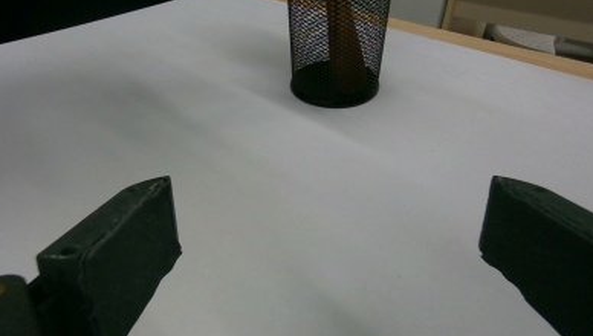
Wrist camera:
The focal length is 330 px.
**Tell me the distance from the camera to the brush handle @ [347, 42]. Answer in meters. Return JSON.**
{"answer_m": 0.253}

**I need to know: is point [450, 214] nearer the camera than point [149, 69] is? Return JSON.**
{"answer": true}

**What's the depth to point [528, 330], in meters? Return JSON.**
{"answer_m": 0.147}

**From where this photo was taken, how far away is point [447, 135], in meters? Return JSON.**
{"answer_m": 0.255}

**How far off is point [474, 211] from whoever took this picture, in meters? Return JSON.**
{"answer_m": 0.198}

